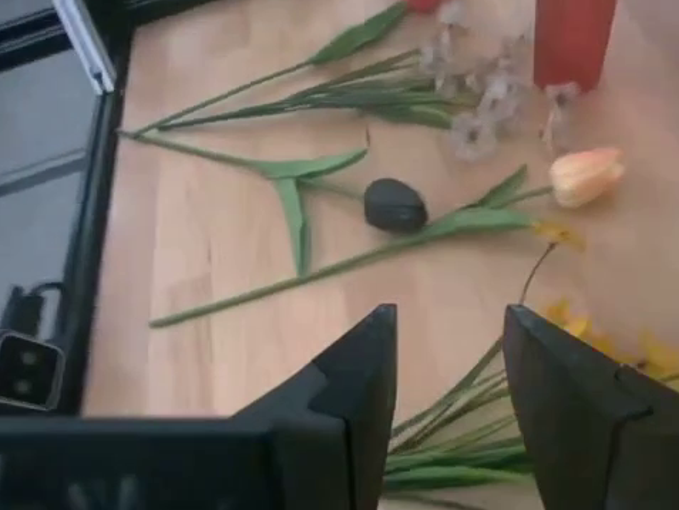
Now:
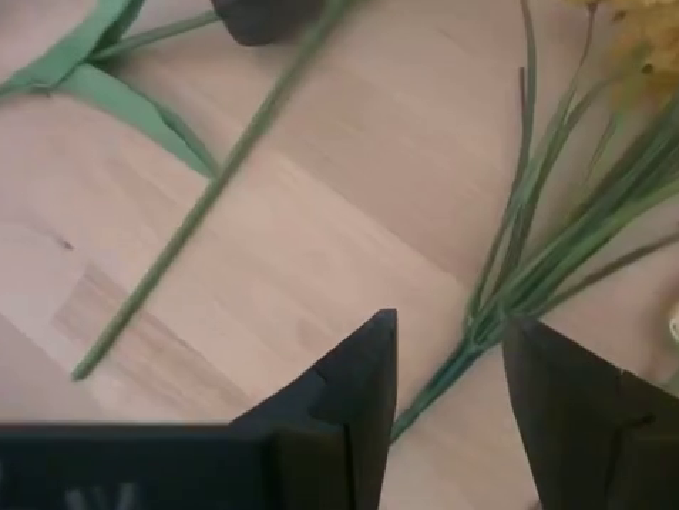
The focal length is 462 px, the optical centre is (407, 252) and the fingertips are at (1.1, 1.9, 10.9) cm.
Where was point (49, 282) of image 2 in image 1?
[185, 267]
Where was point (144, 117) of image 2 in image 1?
[294, 220]
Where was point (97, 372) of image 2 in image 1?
[162, 330]
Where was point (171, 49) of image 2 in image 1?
[335, 199]
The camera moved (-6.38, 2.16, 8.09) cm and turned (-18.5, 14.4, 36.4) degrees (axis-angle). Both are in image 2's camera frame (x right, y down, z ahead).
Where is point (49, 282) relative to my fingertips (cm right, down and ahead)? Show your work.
In image 1: (185, 267)
Lens distortion: small
Corrected for the turn = (185, 267) rotated by (18.5, -14.4, -36.4) degrees = (45, 307)
Shift in y = 307 − 282 = 25 px
Pixels from centre = 307 − 252 = 55 px
Depth = (focal length × move down − pixels from centre × move ahead) / shift = (462 × 2.16 − 55 × 8.09) / 25 = (997.92 − 444.95) / 25 = 552.97 / 25 = 22.1 cm
Right of the camera ≈ -17.4 cm
Down from the camera ≈ 1.5 cm
Offset = (right, down, depth) − fingertips = (-17.4, 1.5, 22.1) − (1.1, 1.9, 10.9) = (-18.5, -0.4, 11.2) cm
Between the fingers? no
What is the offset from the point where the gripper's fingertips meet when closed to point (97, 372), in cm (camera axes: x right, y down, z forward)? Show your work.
In image 1: (162, 330)
Lens distortion: small, but there's too little parallax to triangulate reliably
Depth ≈ 20.6 cm
Right of the camera ≈ -14.0 cm
Down from the camera ≈ 5.4 cm
Offset = (right, down, depth) − fingertips = (-14.0, 5.4, 20.6) − (1.1, 1.9, 10.9) = (-15.1, 3.5, 9.7) cm
Between the fingers? no
